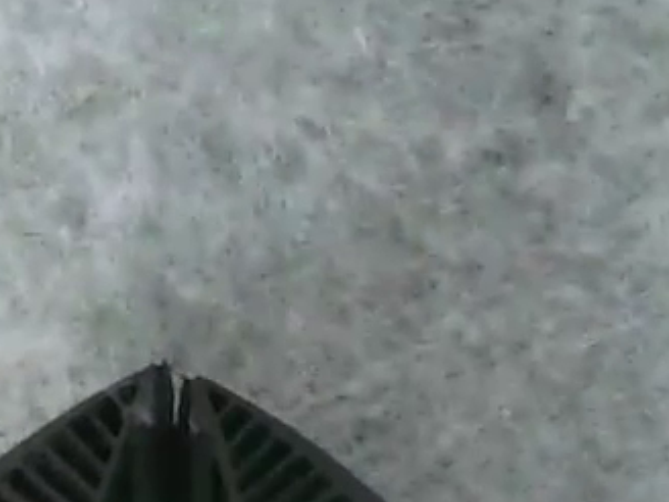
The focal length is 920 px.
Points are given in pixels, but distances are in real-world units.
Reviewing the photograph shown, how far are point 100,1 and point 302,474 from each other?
73 millimetres

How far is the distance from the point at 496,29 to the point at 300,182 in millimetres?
36

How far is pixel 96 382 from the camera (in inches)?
5.02

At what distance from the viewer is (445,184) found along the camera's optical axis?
5.23 inches

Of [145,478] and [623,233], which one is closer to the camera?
[145,478]

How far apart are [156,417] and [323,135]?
0.05 metres

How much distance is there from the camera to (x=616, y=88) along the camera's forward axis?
13.6 centimetres

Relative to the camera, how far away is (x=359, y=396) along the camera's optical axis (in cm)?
13.1

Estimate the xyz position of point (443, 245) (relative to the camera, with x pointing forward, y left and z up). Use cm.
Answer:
(13.3, -1.5, 0.1)

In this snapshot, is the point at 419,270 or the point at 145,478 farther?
the point at 419,270

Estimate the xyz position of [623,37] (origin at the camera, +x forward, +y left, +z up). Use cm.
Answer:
(13.6, -4.1, 3.0)

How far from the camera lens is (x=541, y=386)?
0.13 metres

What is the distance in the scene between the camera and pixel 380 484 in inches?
5.14

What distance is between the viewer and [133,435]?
0.359ft

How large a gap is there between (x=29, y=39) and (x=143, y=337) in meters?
0.05

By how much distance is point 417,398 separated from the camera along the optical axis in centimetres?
13.1

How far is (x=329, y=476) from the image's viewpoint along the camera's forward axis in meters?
0.10

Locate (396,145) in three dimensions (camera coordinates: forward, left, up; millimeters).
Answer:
(133, -9, 15)

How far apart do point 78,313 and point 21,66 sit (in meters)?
0.04

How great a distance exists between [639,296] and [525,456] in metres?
0.03
